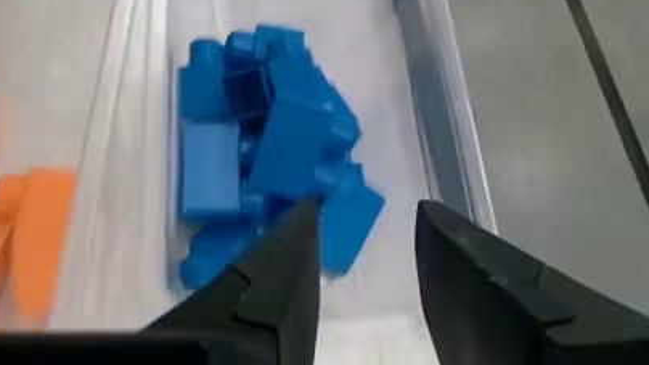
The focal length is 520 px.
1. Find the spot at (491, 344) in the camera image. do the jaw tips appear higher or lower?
higher
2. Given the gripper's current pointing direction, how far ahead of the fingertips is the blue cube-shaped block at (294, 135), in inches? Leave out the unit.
8.6
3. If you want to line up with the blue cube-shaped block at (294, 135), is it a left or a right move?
left
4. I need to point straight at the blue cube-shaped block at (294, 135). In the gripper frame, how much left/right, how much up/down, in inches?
0.9 left and 2.3 down
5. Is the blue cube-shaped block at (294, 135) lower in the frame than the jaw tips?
no
